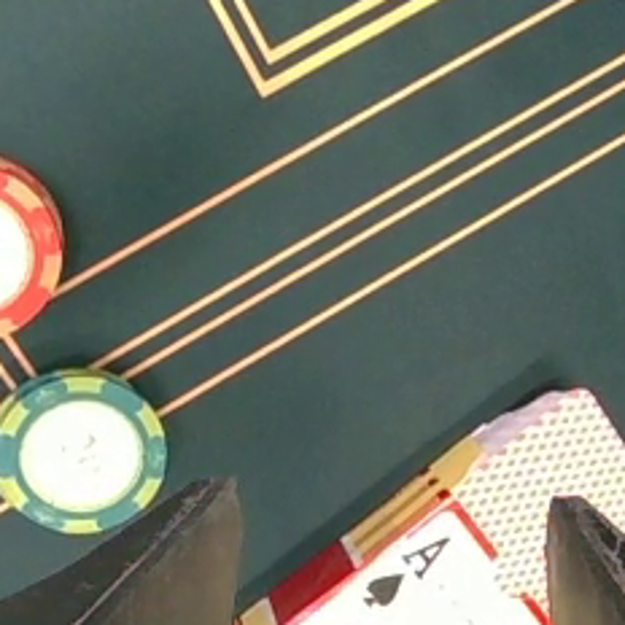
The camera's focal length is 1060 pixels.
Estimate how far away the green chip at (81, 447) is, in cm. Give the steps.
Real size ≈ 3.9 cm
Opposite edges: (24, 514), (131, 389)
Apparent size = √((131 − 24)² + (514 − 389)²) = 165 px
Depth = focal length × real size / apparent size = 1060 × 3.9 / 165 = 25.1 cm
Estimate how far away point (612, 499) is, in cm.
29.8
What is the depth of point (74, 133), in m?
0.249
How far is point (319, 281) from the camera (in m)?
0.276
